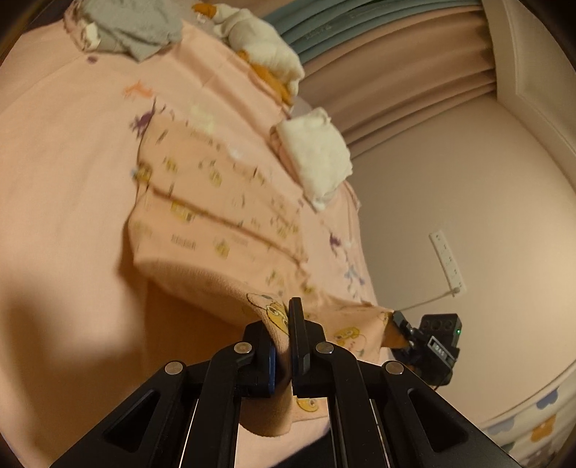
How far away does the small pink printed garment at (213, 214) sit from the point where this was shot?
28.9cm

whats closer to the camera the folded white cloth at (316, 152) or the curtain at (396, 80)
the folded white cloth

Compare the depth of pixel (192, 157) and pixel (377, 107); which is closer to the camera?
pixel (192, 157)

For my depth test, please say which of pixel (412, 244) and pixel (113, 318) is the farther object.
pixel (412, 244)

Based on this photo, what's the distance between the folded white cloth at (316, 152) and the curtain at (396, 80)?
120.1cm

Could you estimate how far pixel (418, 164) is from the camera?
137.9cm

